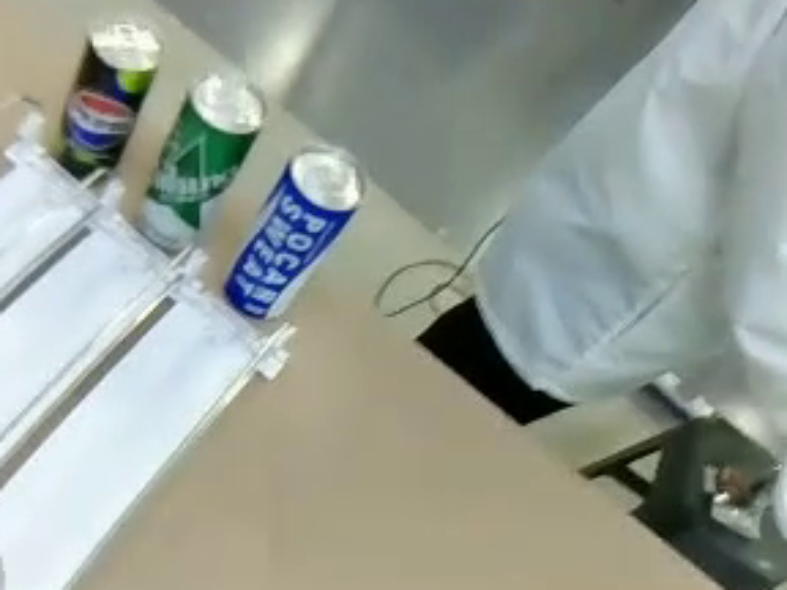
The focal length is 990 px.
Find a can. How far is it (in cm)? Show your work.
Position in the image: (315, 198)
Opposite edges: (259, 213), (324, 250)
Size in pixels = √((324 − 259)² + (250 − 213)²) = 75 px
Real size ≈ 4.7 cm
Distance = focal length × real size ÷ size in pixels = 990 × 4.7 ÷ 75 = 62.0 cm
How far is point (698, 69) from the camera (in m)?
0.844
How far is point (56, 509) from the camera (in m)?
0.509
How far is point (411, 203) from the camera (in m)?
2.089
